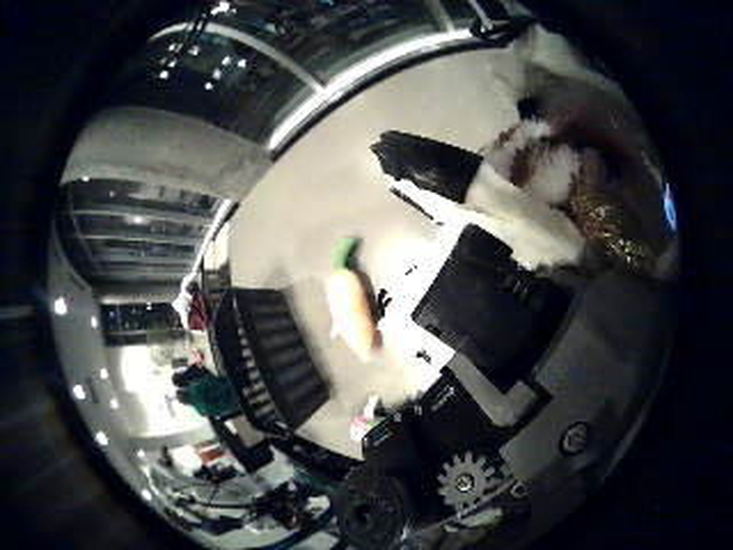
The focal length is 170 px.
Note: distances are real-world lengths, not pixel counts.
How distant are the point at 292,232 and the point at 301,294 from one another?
6.31 inches

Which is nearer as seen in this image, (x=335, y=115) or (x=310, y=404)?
(x=310, y=404)

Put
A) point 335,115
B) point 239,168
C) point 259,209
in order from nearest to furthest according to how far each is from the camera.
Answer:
point 335,115
point 259,209
point 239,168

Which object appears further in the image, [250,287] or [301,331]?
[250,287]

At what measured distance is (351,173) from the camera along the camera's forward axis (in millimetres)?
330

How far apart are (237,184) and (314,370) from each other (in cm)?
151.7

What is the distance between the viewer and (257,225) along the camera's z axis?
1.709 ft

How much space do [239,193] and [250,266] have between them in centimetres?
117.0

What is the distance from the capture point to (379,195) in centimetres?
29.9

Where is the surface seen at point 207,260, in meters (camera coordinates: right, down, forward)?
(-2.552, -0.186, 2.194)

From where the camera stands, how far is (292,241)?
41.9 centimetres

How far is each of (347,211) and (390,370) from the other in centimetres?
30.9

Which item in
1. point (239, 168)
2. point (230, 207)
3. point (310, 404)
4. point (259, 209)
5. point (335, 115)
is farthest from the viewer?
point (230, 207)

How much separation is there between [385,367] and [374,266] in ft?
0.599

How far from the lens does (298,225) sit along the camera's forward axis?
406 mm

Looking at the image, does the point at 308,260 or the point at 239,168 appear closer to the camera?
the point at 308,260

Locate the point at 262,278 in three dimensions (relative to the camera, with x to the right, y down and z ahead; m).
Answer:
(-0.318, 0.022, 0.493)

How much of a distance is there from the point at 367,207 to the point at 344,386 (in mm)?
369

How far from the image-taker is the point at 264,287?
0.485 meters

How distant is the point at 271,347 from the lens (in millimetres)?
319

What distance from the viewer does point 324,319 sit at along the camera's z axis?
359mm

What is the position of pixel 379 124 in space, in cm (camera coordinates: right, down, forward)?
(3.2, -31.3, 29.8)

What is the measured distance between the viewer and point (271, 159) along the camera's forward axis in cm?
126.8
